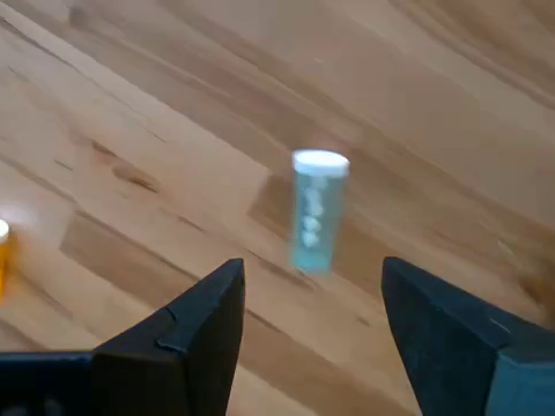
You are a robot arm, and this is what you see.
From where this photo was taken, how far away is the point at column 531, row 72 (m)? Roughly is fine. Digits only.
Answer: 0.18
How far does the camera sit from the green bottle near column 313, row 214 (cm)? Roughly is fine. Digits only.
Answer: 21
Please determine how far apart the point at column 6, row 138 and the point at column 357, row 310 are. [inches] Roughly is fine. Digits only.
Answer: 10
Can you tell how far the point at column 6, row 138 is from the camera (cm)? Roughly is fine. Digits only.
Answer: 24
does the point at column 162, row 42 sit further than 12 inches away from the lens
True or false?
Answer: false
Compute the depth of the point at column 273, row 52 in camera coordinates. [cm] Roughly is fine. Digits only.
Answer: 20
